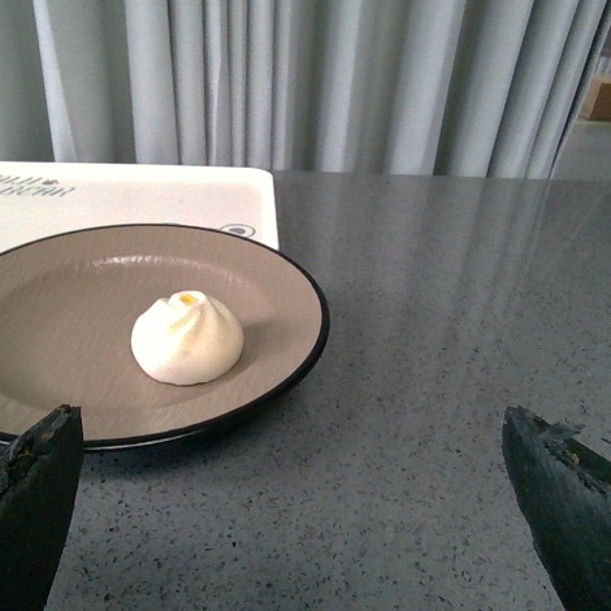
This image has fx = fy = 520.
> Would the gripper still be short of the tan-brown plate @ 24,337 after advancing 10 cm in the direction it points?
yes
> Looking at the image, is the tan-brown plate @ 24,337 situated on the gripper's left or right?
left
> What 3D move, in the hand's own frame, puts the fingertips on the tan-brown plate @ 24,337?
left: 13.3 cm, down: 9.6 cm and forward: 17.3 cm
